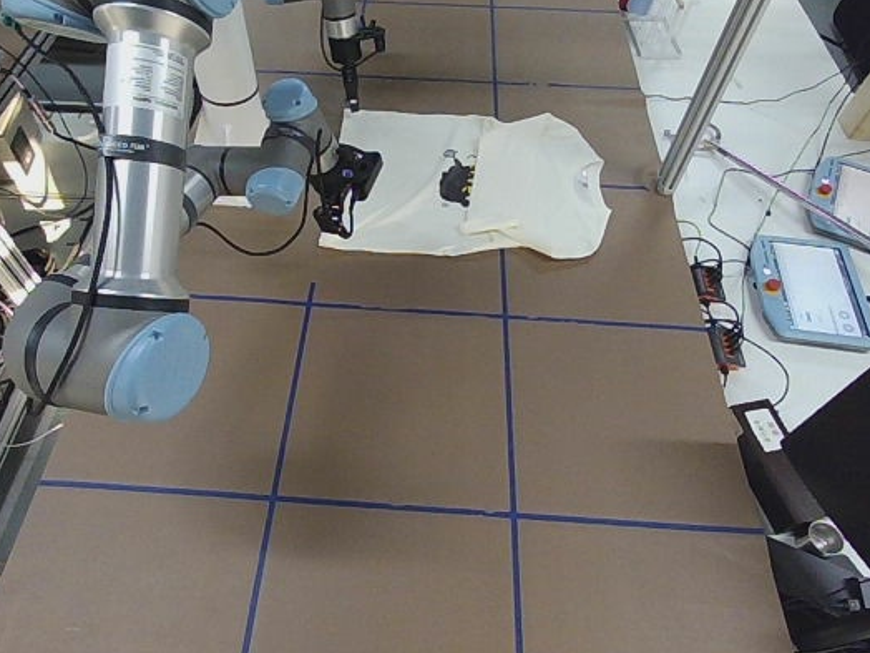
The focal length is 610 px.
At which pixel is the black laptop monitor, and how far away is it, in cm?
(860, 456), 86.4 cm
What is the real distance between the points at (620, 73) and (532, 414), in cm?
113.1
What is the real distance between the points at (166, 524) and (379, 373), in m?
0.443
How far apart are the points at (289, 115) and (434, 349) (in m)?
0.512
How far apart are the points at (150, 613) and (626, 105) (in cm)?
158.2
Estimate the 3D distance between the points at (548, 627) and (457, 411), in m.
0.374
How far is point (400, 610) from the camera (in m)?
0.921
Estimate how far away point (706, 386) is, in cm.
114.3
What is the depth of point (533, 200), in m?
1.421
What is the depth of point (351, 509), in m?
1.008
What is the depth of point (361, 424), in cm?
109.5
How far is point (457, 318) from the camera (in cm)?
123.2
